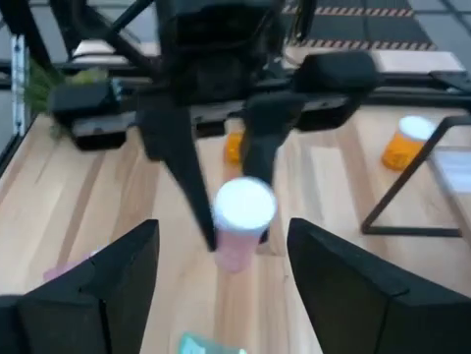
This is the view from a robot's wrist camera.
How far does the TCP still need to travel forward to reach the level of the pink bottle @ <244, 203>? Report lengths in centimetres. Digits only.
2.6
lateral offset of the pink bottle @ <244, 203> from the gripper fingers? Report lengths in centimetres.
right 1.0
